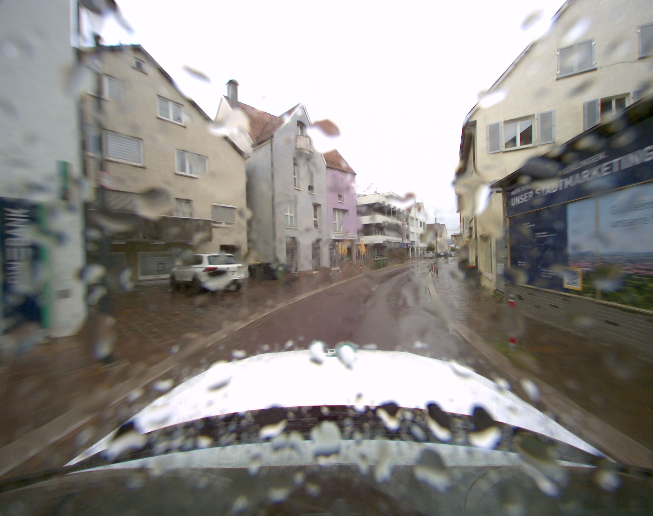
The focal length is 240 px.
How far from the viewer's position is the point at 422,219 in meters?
70.4

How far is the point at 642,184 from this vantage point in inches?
138

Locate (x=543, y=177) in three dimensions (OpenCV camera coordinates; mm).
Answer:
(4712, -1739, 5430)

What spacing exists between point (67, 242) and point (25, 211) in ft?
2.37

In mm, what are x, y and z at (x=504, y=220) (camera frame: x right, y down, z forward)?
(5063, -1045, 7127)

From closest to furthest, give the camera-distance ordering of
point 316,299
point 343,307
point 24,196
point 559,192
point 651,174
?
point 651,174
point 24,196
point 559,192
point 343,307
point 316,299

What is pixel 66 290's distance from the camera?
181 inches

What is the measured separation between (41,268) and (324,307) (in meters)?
5.82

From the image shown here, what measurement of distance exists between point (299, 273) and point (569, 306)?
14933 millimetres

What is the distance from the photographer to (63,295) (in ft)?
15.1

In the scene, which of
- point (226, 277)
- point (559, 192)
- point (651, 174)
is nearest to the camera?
point (651, 174)

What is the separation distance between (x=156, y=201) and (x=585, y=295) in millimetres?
16637

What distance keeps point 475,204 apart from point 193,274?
48.5ft

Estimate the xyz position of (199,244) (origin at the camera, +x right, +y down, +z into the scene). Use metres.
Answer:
(-7.74, -0.71, 14.37)

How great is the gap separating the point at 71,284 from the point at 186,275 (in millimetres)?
5766

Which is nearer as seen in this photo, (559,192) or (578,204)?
(578,204)

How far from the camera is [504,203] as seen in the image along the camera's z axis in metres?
6.97

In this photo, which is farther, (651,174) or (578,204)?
(578,204)

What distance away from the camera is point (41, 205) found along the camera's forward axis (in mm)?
4281

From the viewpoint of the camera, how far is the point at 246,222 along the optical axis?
16.7 m

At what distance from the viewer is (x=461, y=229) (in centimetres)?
2642

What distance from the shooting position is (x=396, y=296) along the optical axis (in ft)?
30.6

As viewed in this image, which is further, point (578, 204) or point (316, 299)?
point (316, 299)
